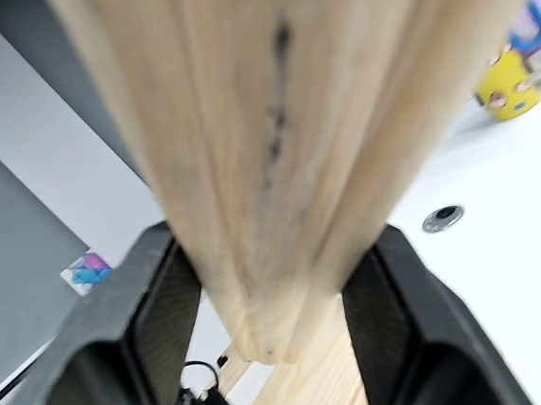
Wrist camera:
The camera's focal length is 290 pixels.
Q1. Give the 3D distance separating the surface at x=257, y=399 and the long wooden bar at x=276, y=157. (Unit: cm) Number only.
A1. 36.6

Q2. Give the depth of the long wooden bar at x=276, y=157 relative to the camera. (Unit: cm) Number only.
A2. 5.1

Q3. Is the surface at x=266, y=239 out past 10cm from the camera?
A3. no

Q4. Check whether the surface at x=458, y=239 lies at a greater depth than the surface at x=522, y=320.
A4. yes

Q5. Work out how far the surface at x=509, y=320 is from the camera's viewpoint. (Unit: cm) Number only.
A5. 23.6

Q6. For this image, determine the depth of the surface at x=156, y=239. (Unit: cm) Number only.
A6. 6.7

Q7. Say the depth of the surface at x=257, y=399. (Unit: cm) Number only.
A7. 32.9

